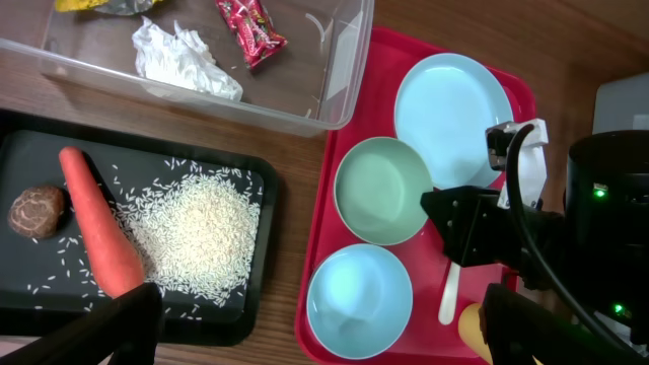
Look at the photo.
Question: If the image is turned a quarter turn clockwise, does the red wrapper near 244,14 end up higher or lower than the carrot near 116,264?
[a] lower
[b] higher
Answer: [a] lower

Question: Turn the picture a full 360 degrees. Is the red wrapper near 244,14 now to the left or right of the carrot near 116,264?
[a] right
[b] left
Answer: [a] right

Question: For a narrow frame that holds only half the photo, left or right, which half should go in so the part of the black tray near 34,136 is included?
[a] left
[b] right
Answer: [a] left

